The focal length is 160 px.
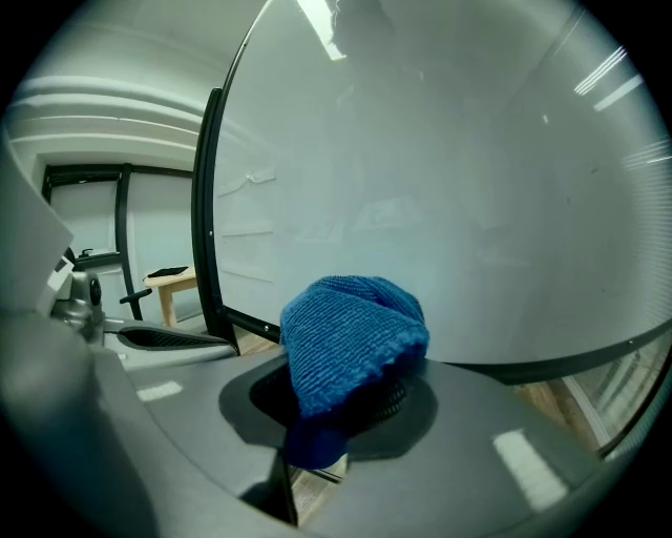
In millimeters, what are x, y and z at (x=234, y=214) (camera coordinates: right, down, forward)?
(-99, -49, 135)

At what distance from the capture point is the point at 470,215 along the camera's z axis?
6.7cm

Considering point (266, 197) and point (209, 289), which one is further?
point (209, 289)

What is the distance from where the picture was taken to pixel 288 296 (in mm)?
122

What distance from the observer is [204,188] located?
0.483ft

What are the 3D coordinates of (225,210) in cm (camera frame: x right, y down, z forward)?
(-11.6, -5.7, 14.0)

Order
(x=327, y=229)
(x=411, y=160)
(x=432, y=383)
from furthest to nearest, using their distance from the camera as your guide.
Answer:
1. (x=327, y=229)
2. (x=411, y=160)
3. (x=432, y=383)

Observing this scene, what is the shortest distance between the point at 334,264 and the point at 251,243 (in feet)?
0.265

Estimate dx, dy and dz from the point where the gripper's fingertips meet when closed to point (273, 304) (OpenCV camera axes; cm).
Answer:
(-4.8, -2.0, 2.4)

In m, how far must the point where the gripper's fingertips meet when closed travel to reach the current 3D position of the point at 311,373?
0.050

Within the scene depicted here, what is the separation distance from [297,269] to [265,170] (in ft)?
0.282

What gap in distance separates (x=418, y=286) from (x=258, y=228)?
4.96 inches

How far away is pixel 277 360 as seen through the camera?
0.067m

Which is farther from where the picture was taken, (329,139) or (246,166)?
(246,166)

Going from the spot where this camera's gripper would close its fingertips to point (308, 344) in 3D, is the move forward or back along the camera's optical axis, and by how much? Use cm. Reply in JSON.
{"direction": "back", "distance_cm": 4.2}

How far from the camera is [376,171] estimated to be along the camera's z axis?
0.270 ft

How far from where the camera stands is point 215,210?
0.148 meters

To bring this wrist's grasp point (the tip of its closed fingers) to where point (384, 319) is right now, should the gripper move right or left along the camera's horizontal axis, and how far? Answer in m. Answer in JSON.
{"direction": "right", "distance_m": 0.028}

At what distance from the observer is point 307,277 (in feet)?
0.368

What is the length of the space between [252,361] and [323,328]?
1.52 inches

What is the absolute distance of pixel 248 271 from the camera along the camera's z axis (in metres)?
0.138

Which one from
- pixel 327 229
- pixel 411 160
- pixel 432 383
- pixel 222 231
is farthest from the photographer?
pixel 222 231

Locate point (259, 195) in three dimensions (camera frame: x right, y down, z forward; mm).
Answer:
(-63, -58, 118)

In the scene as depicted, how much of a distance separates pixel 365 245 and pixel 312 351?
6.4 centimetres

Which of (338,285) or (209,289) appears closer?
(338,285)

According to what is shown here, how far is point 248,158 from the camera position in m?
0.118

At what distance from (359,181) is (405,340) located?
0.088m
